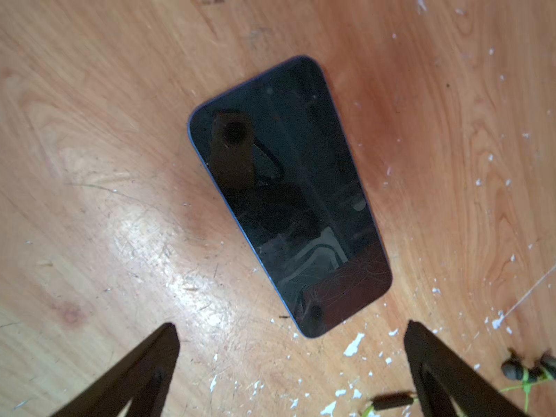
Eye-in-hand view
- distance from fingertips to the phone seen at (267, 136): 3in
